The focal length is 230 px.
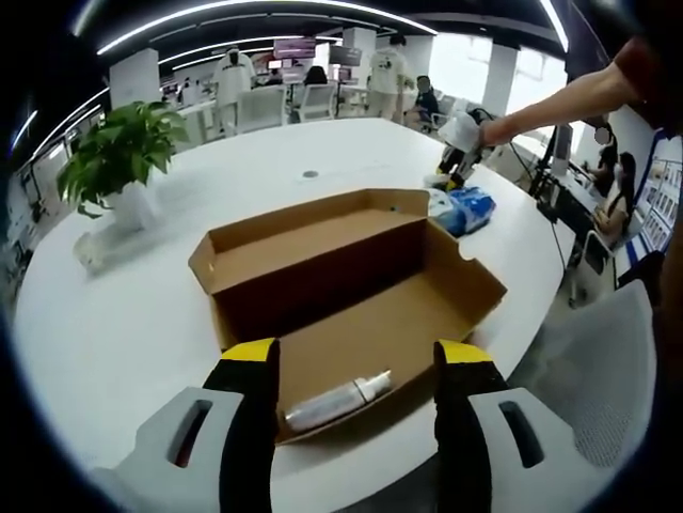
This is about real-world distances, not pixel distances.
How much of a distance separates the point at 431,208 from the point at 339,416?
13.03 inches

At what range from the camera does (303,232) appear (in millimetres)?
344

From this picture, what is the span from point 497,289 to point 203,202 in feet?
1.977

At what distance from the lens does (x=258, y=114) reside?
1692mm

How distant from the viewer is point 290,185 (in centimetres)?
51.9

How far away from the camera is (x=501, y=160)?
6.501ft

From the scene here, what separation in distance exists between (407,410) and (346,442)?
0.252 ft

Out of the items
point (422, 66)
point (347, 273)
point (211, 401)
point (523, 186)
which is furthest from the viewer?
point (422, 66)

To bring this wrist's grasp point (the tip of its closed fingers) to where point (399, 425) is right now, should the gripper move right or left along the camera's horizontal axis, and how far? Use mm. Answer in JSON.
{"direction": "right", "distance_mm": 55}

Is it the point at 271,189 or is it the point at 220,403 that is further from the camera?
the point at 271,189

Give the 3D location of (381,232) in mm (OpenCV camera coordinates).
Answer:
(36, -19, 274)

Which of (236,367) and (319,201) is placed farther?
(319,201)

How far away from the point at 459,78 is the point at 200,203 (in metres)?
5.714

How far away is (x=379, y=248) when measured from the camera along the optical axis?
0.941ft

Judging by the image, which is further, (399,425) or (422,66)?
(422,66)

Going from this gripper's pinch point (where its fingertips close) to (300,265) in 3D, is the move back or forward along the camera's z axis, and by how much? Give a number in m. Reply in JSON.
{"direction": "forward", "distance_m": 0.111}

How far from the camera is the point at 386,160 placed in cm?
66.7

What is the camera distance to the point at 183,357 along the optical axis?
210 mm

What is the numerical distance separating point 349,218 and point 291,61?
3476 mm

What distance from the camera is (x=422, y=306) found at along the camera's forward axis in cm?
30.2

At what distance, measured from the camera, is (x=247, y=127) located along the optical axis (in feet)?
5.663

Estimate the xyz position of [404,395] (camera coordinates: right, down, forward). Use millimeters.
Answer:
(61, 169, 214)

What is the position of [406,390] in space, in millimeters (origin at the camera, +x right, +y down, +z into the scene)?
(63, 164, 218)

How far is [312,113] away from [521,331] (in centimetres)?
284.4

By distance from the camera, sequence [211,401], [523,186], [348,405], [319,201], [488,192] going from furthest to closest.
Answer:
1. [523,186]
2. [488,192]
3. [319,201]
4. [348,405]
5. [211,401]

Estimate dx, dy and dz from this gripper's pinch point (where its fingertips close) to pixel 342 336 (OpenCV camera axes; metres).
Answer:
(-0.009, 0.057, 0.139)

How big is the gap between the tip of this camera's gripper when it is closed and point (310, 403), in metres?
0.121
